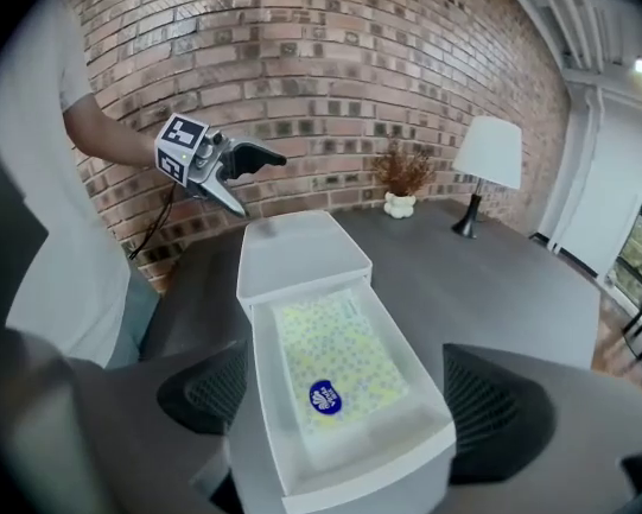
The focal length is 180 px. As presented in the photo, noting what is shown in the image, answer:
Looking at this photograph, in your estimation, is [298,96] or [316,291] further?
[298,96]

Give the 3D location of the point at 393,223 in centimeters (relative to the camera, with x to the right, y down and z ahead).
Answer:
(24.4, -11.4, 57.2)

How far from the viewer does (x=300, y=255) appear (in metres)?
0.297

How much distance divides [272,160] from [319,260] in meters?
0.201

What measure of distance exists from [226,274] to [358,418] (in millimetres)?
402

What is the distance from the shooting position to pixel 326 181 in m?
0.597

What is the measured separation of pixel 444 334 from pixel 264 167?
61.6 cm

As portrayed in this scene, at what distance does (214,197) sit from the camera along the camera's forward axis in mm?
249

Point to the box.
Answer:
(351,482)

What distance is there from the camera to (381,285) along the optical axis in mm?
340

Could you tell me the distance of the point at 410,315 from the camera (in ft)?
0.899

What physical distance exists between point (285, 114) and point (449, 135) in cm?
70.8

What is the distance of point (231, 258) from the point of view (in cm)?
46.4

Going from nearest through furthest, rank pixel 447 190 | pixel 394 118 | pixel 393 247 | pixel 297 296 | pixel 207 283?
pixel 297 296, pixel 207 283, pixel 393 247, pixel 394 118, pixel 447 190

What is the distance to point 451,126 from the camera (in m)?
0.577

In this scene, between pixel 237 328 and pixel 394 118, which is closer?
pixel 237 328

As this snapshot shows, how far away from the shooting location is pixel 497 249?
410mm

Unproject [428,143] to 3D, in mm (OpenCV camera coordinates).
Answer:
(443, -488, 603)
